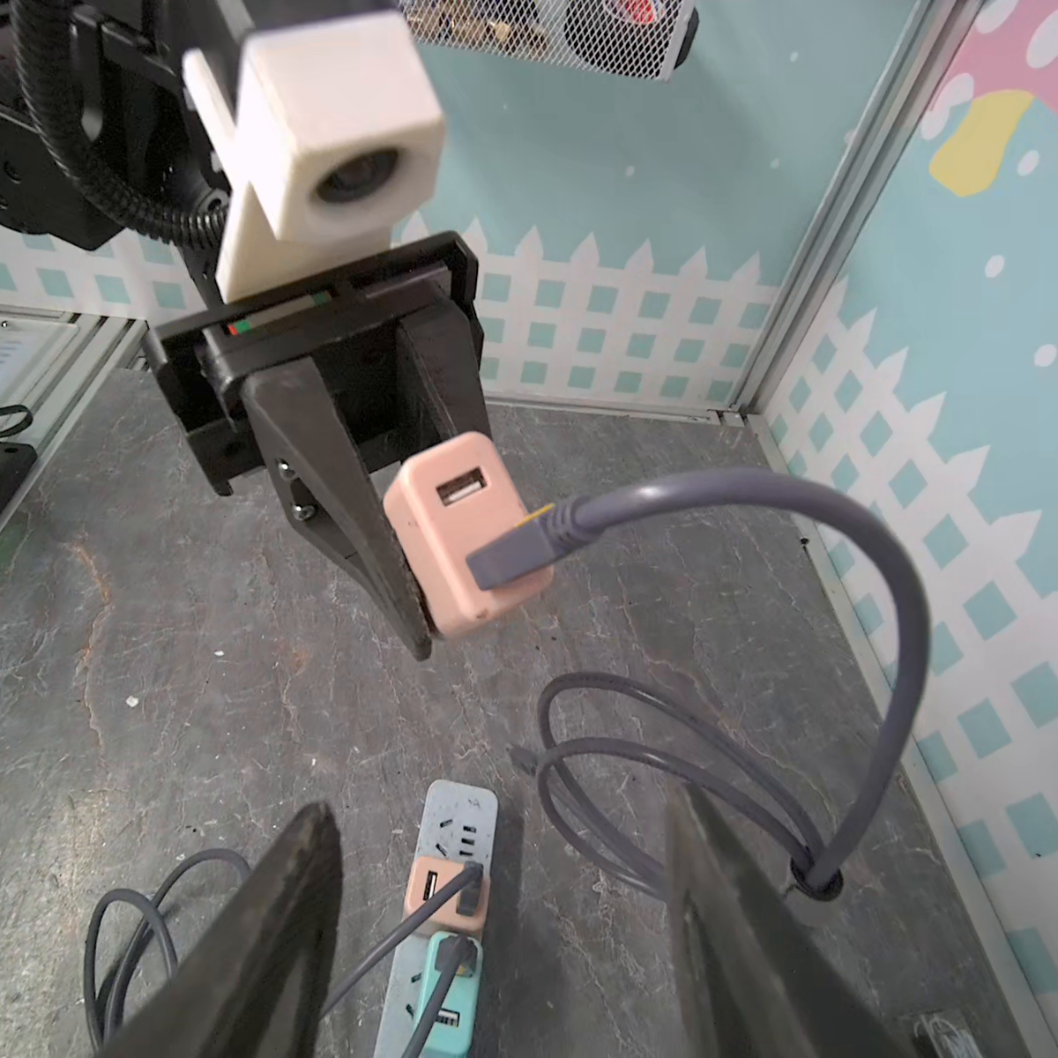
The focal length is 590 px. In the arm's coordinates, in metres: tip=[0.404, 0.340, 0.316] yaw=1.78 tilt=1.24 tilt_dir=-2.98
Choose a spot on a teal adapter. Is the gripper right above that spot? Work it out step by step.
Teal adapter: pixel (458, 1000)
Going straight down, the gripper lands at: (411, 1025)
Offset right in the picture ≈ 0.020 m
Offset up in the picture ≈ 0.009 m
Picture right, in the arm's axes = (cos(yaw), sin(yaw)) = (cos(1.78), sin(1.78)) = (-0.208, 0.978)
Picture up, in the arm's axes = (-sin(yaw), cos(yaw)) = (-0.978, -0.208)
Move = offset right × picture right + offset up × picture up = 0.020 × (-0.208, 0.978) + 0.009 × (-0.978, -0.208) = (-0.013, 0.018) m
New position = tip + move = (0.404, 0.340) + (-0.013, 0.018) = (0.391, 0.358) m
Distance to move = √((-0.013)² + 0.018²) = 0.022 m
Lined up (within 0.02 m)? 0.022 ≥ 0.02, so no
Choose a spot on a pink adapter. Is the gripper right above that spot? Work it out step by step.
Pink adapter: pixel (446, 918)
Going straight down, the gripper lands at: (411, 1025)
Offset right in the picture ≈ 0.015 m
Offset up in the picture ≈ 0.042 m
Picture right, in the arm's axes = (cos(yaw), sin(yaw)) = (cos(1.78), sin(1.78)) = (-0.208, 0.978)
Picture up, in the arm's axes = (-sin(yaw), cos(yaw)) = (-0.978, -0.208)
Move = offset right × picture right + offset up × picture up = 0.015 × (-0.208, 0.978) + 0.042 × (-0.978, -0.208) = (-0.044, 0.006) m
New position = tip + move = (0.404, 0.340) + (-0.044, 0.006) = (0.360, 0.346) m
Distance to move = √((-0.044)² + 0.006²) = 0.044 m
Lined up (within 0.02 m)? 0.044 ≥ 0.02, so no
